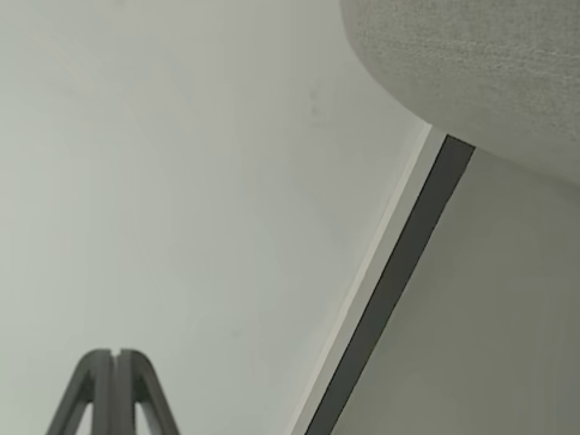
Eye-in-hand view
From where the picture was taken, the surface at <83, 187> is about 24.5 inches away.
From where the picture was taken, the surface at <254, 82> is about 25.9 inches away.
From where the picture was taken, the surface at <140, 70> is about 24.0 inches away.
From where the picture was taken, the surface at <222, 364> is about 29.6 inches away.
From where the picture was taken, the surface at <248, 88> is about 25.9 inches away.
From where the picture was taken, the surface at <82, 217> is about 24.8 inches away.
